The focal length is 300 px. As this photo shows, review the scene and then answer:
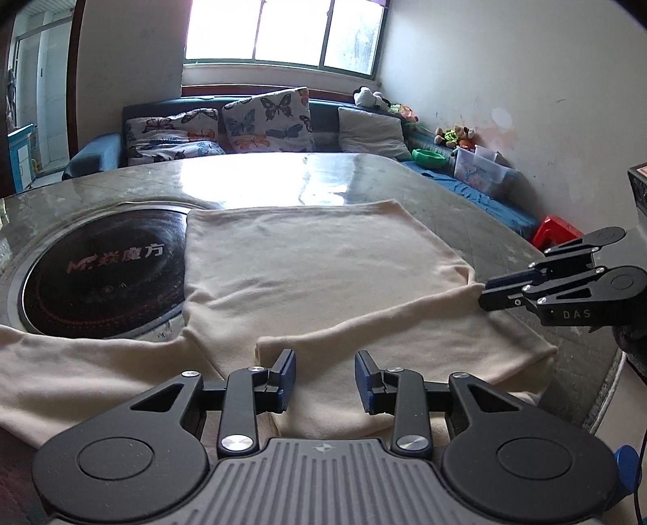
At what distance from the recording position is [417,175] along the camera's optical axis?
2.072 ft

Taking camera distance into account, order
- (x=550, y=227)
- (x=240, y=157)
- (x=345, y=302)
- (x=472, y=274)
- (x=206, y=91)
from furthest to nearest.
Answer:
(x=206, y=91) → (x=550, y=227) → (x=240, y=157) → (x=472, y=274) → (x=345, y=302)

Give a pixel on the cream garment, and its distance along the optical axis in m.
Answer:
(307, 259), 0.278 m

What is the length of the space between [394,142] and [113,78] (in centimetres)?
215.7

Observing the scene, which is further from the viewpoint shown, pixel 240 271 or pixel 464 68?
pixel 464 68

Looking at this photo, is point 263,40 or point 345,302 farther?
point 263,40

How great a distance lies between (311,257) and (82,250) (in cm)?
25.8

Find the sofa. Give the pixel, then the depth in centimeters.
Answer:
[217,106], 164.3 centimeters

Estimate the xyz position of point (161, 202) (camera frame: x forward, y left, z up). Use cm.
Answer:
(35.8, 22.4, 11.2)

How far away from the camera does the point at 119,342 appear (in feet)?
0.534

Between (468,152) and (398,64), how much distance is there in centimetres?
144.4

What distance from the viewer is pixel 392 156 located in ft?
6.945

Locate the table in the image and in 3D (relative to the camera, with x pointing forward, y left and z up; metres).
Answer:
[283,178], at (0.480, 0.068, 0.178)

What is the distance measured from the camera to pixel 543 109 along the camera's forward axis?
134.9 centimetres

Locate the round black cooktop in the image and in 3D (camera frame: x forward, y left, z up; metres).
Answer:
(101, 267), at (0.237, 0.220, 0.017)

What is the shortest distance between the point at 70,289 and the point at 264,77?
2766 millimetres

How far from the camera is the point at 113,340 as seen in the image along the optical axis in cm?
16.4

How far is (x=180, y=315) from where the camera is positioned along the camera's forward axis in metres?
0.210

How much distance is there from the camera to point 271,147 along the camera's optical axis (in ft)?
5.953

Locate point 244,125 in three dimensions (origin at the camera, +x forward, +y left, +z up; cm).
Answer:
(171.6, 52.1, 103.5)

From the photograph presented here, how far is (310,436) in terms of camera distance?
0.138m
